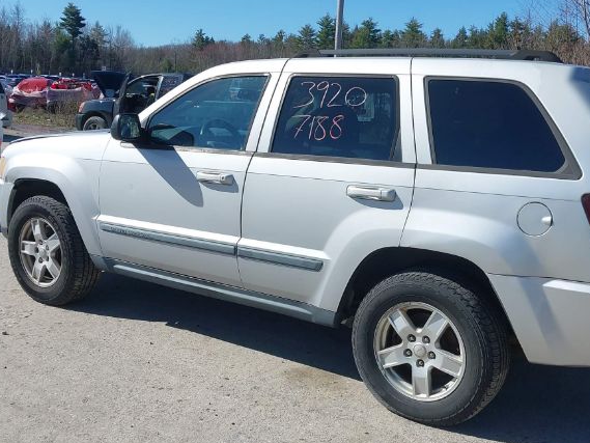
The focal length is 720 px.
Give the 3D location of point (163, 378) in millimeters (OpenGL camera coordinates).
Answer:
(-787, -941, -4354)

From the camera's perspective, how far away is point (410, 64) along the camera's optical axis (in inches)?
157

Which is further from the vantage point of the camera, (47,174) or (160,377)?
(47,174)

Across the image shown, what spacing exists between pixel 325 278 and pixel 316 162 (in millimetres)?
664

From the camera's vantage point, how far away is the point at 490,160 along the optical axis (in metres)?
3.57

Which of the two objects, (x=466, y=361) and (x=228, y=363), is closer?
(x=466, y=361)

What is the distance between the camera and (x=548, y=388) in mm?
4325

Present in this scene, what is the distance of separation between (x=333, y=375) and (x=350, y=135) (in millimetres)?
1501

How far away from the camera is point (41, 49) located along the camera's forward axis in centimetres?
7882

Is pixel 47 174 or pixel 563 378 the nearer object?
pixel 563 378

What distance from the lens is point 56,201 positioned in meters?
5.42

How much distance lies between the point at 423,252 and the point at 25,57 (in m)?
81.9

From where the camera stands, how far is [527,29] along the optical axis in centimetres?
1923

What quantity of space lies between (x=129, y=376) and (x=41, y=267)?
5.10ft

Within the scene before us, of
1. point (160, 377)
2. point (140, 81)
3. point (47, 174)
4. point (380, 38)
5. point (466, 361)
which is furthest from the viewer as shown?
point (380, 38)

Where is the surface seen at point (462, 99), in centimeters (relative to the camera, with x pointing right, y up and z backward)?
(89, 65, -376)

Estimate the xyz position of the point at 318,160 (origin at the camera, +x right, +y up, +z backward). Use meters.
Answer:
(0.14, 0.35, -4.10)

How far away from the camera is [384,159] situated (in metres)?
3.91

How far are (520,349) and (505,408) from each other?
36 centimetres

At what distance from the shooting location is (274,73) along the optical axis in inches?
177

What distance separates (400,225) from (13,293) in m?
3.60

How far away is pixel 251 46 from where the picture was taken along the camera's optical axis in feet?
210

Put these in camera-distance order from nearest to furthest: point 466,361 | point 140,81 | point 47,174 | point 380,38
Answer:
point 466,361 → point 47,174 → point 140,81 → point 380,38
